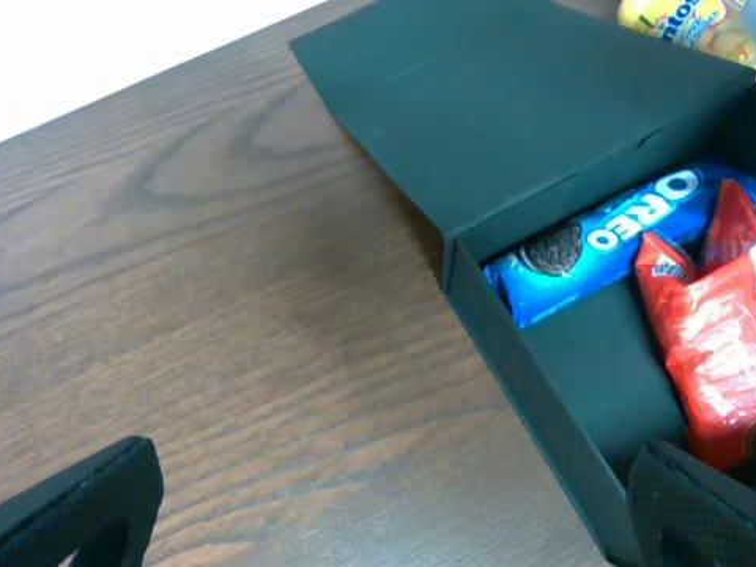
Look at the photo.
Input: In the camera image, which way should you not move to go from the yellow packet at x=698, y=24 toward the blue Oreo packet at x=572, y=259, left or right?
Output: Right
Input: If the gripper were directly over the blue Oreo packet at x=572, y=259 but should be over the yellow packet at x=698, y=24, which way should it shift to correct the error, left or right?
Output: Right
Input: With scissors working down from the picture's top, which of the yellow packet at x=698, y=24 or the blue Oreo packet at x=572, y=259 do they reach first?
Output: The yellow packet
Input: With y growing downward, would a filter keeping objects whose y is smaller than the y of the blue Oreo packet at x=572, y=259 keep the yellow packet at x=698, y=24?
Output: Yes
